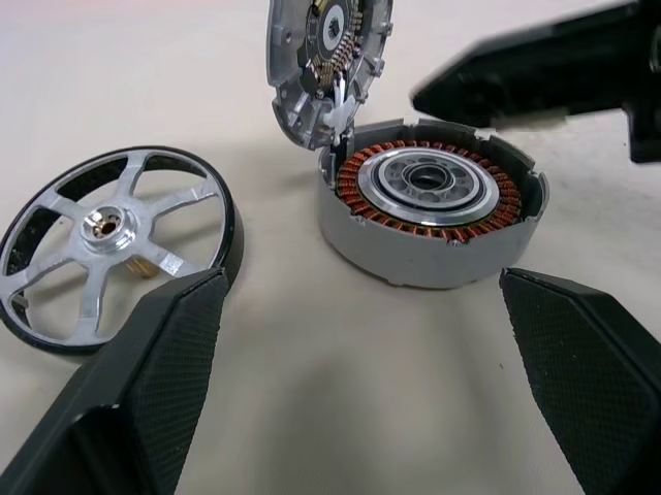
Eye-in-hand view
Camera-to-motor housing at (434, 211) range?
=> Depth: 6.2 inches.
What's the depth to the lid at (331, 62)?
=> Roughly 6.4 inches.
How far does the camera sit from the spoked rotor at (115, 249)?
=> Looks like 5.2 inches.
